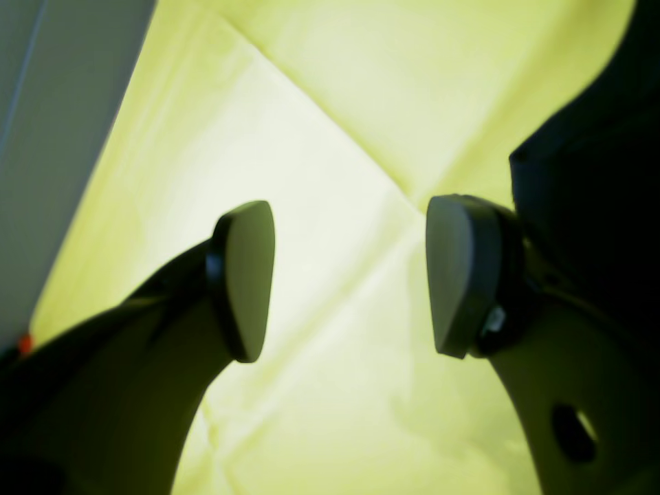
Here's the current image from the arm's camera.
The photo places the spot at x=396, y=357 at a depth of 19.5 cm.
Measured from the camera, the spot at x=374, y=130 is 21.6 cm away.
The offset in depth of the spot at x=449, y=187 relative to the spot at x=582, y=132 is 4.0 cm.
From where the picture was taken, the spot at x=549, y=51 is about 14.7 cm away.
